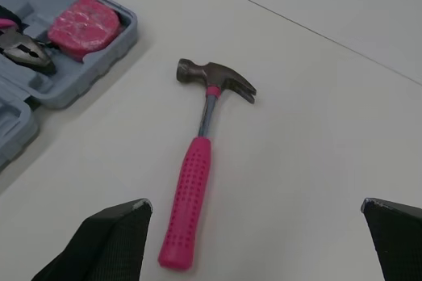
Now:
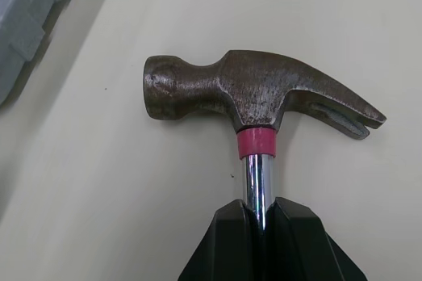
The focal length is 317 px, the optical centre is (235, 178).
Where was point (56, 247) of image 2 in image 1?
[62, 167]
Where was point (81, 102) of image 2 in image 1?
[94, 116]
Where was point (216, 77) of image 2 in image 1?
moved
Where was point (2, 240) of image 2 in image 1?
[40, 159]
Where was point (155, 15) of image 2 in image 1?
[138, 91]
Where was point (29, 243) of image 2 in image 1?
[51, 163]
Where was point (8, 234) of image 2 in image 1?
[44, 158]
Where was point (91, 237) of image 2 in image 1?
[78, 168]
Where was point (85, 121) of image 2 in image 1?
[93, 123]
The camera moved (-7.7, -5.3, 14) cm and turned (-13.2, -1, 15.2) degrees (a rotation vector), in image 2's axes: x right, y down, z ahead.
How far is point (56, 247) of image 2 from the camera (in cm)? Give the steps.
In image 1: (62, 167)
Lens distortion: small
Corrected for the turn = (62, 167) rotated by (13.2, 1, -15.2) degrees = (60, 140)
Parallax in y = 140 - 247 = -107 px
Pixels from centre = 140 - 178 = -38 px
Depth = (focal length × move down - pixels from centre × move ahead) / parallax = (317 × (-5.3) - (-38) × 14) / (-107) = (-1680.1 - (-532)) / (-107) = -1148.1 / (-107) = 10.7 cm
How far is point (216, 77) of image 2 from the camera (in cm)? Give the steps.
In image 1: it moved, so can't triangulate
Depth ≈ 9.8 cm
